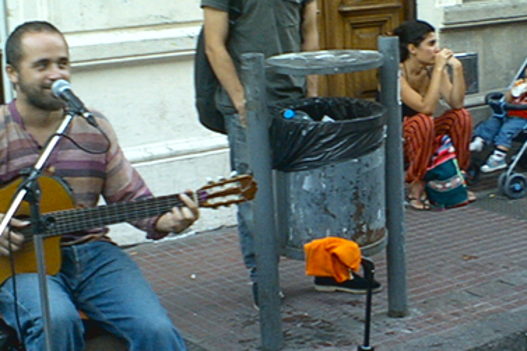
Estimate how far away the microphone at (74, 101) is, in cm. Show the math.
Opposite edges: (59, 79), (94, 127)
Real size across the view ≈ 17.8 cm
Apparent size = √((94 − 59)² + (127 − 79)²) = 59 px
Focal length ≈ 1160 px
Depth = focal length × real size ÷ apparent size = 1160 × 17.8 ÷ 59 = 350.0 cm
